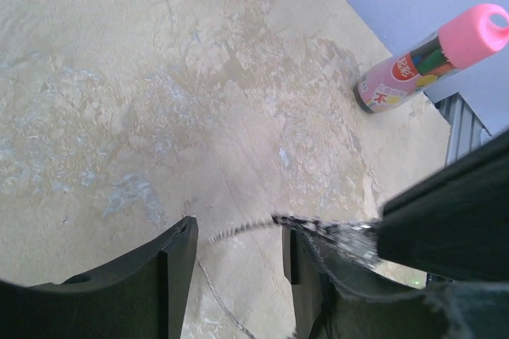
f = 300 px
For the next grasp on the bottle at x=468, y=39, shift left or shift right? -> That's right.
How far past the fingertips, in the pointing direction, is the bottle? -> 15.8 cm.
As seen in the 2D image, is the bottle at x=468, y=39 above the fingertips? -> Yes.
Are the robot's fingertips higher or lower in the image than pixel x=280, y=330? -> In the image, the robot's fingertips appear higher than pixel x=280, y=330.
